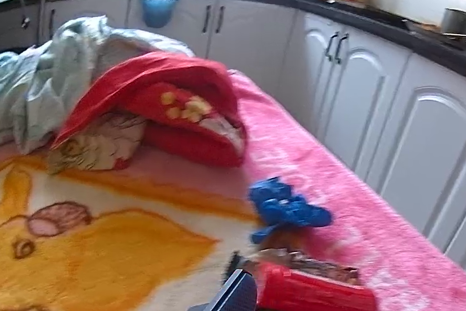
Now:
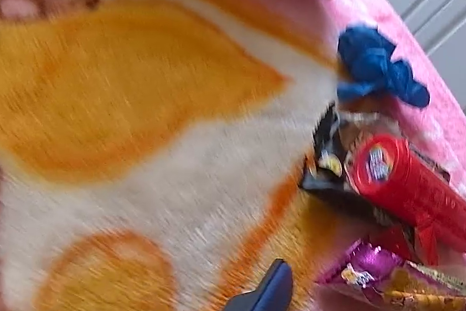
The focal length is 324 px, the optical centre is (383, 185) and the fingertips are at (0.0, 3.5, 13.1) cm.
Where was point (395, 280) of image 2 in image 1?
out of view
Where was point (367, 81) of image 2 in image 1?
[273, 223]
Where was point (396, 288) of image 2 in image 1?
out of view
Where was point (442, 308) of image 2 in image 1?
out of view
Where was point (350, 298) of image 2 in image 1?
out of view
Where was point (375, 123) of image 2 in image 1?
[266, 255]
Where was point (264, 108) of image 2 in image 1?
[201, 265]
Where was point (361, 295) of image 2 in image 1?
out of view
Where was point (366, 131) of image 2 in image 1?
[260, 263]
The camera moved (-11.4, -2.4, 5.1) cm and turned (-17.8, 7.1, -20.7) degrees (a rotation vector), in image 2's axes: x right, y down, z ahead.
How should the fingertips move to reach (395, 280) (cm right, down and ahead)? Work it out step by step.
Same point in image 1: out of view, so can't triangulate
Depth by eye ≈ 12.5 cm
Right of the camera = (x - centre x) · depth / focal length = (395 - 383) · 12.5 / 324 = 0.5 cm
Down from the camera = (y - centre y) · depth / focal length = (280 - 185) · 12.5 / 324 = 3.7 cm
Offset = (right, down, depth) - fingertips = (0.5, 3.7, 12.5) - (0.0, 3.5, 13.1) = (0.5, 0.2, -0.6) cm
Between the fingers? yes
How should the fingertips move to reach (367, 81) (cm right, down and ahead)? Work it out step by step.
Same point in image 1: (273, 223)
Lens distortion: small
Without the rotation = (273, 223) rotated by (17.8, -7.1, 20.7) degrees = (234, 70)
Shift in x = 234 - 367 = -133 px
Pixels from centre = 234 - 383 = -149 px
Depth = (focal length · move right - pixels from centre · move ahead) / shift = (324 · (-11.4) - (-149) · 5.1) / (-133) = (-3693.6 - (-759.9)) / (-133) = -2933.7 / (-133) = 22.1 cm
Right of the camera ≈ -1.1 cm
Down from the camera ≈ -7.3 cm
Offset = (right, down, depth) - fingertips = (-1.1, -7.3, 22.1) - (0.0, 3.5, 13.1) = (-1.1, -10.8, 9.0) cm
Between the fingers? no
